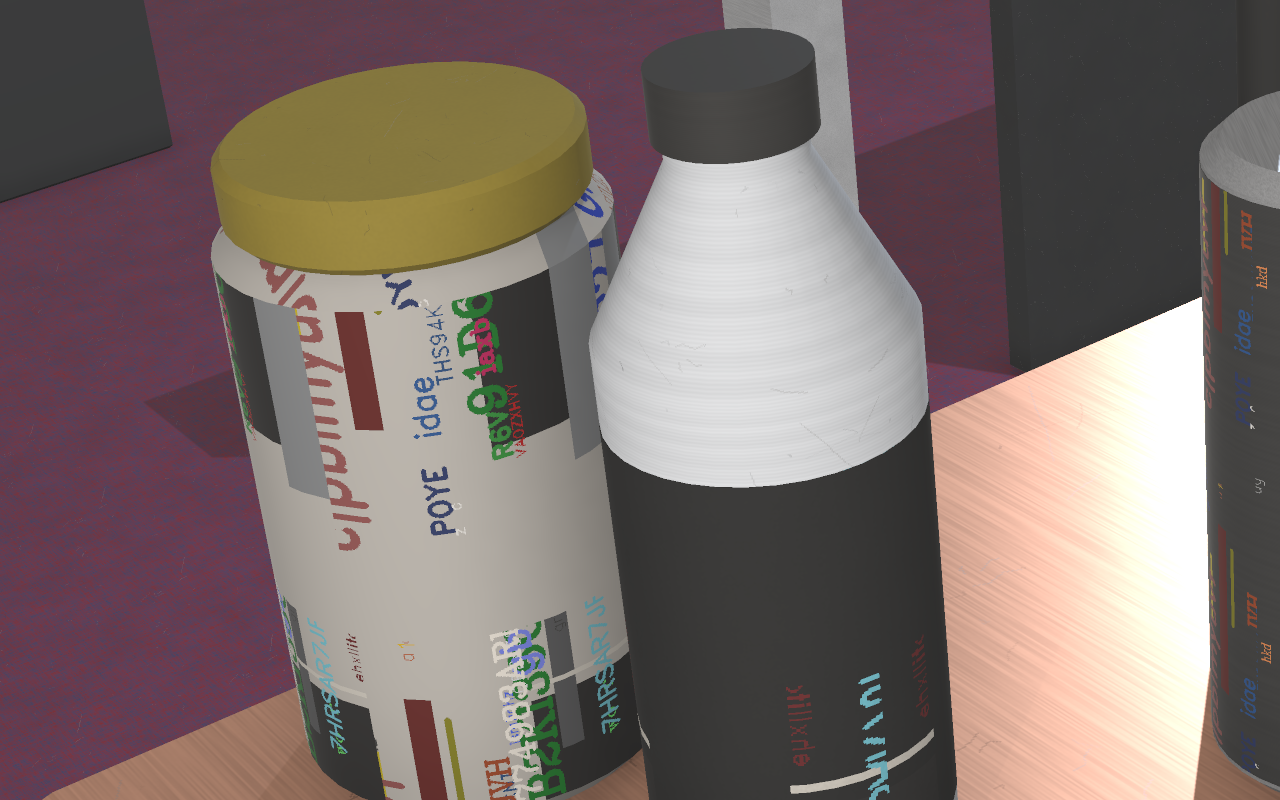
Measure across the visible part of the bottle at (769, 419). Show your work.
Physical span ≈ 5.9 cm
Edges: (600, 433), (929, 407)
Span in the image = √((929 − 600)² + (433 − 407)²) = 330 px
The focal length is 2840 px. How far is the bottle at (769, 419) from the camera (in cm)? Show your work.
Distance from the camera = focal length × physical span / span in the image = 2840 × 5.9 / 330 = 50.8 cm
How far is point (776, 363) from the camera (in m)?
0.484
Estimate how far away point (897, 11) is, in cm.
369.0
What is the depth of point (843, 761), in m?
0.520
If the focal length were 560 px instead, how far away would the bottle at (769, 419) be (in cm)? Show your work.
Distance from the camera = focal length × physical span / span in the image = 560 × 5.9 / 330 = 10.0 cm
